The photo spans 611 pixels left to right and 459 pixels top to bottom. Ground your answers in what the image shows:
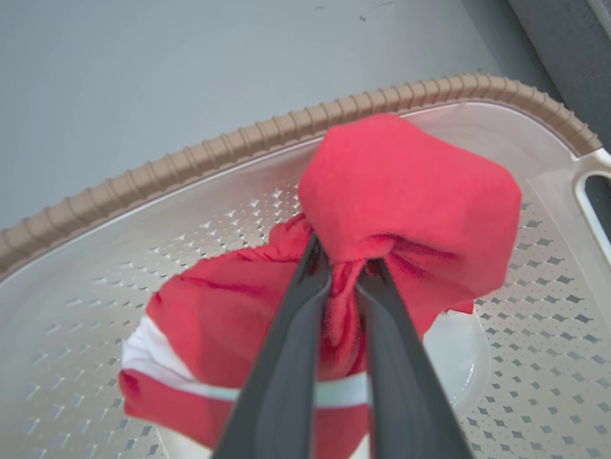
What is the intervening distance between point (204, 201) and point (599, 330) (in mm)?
220

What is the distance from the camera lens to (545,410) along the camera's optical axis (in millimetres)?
198

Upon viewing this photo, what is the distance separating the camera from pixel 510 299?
21.5cm

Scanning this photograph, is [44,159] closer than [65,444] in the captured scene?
No

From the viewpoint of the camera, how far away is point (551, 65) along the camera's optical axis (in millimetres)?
275

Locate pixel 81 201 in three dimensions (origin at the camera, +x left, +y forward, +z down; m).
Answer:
(0.068, 0.100, -0.008)

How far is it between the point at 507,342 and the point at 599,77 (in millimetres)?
232

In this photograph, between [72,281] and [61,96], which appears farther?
[61,96]

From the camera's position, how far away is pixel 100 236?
0.112 meters

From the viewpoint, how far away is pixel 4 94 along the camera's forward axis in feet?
0.877

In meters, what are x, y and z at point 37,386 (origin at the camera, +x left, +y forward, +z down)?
(0.109, 0.134, 0.064)

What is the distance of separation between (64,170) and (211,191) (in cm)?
21.4

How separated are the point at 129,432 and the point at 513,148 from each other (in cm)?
25.9

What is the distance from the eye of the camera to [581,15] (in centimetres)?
22.2

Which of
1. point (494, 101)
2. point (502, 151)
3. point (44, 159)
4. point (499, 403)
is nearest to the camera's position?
point (494, 101)

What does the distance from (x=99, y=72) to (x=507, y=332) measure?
1.307ft

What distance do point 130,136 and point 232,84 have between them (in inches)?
3.87

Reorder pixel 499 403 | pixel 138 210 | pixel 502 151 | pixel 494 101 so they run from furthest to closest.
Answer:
pixel 499 403 → pixel 502 151 → pixel 494 101 → pixel 138 210

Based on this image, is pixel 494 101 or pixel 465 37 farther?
pixel 465 37

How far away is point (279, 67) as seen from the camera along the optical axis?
0.986ft

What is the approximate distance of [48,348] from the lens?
13.3 cm

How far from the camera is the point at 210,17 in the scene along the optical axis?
0.301 meters

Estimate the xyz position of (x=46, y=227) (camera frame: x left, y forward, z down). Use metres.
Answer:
(0.077, 0.098, -0.001)
